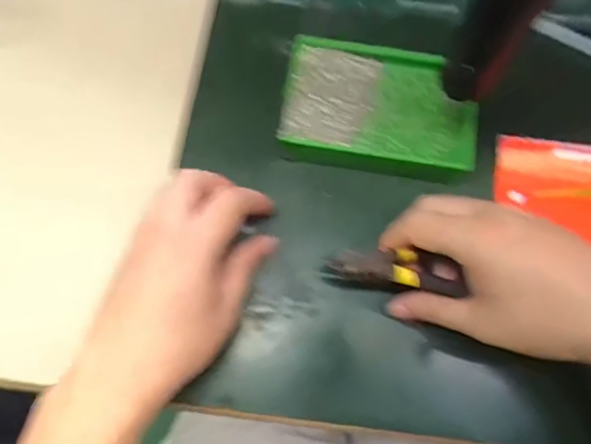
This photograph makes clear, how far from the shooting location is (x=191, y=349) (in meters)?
0.268

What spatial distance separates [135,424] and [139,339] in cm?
4.3

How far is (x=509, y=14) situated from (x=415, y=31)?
182 millimetres

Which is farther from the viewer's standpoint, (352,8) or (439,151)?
(352,8)

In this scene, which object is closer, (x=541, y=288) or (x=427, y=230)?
(x=541, y=288)

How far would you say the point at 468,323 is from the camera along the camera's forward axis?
0.910 feet

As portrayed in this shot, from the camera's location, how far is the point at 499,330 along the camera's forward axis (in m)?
0.266

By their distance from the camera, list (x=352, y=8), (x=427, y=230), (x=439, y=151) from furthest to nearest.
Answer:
1. (x=352, y=8)
2. (x=439, y=151)
3. (x=427, y=230)

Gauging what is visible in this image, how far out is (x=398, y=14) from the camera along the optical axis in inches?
15.75

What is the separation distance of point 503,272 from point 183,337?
0.599 feet

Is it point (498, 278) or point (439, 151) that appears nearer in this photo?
point (498, 278)

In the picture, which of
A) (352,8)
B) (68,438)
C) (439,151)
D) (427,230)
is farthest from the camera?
(352,8)

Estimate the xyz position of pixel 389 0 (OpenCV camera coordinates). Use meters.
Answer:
(0.080, -0.188, 0.396)

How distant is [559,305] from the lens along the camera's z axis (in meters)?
0.246

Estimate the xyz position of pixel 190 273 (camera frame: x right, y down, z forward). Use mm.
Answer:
(-60, 29, 267)

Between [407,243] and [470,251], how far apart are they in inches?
1.56

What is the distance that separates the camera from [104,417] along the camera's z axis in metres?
0.241

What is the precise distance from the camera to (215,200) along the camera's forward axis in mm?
288

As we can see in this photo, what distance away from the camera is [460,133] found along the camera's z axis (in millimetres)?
332

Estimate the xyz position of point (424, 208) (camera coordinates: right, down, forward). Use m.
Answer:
(0.082, -0.009, 0.295)

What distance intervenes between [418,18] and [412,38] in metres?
0.018

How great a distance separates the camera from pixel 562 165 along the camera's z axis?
365mm

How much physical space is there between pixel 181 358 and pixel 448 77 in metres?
0.231
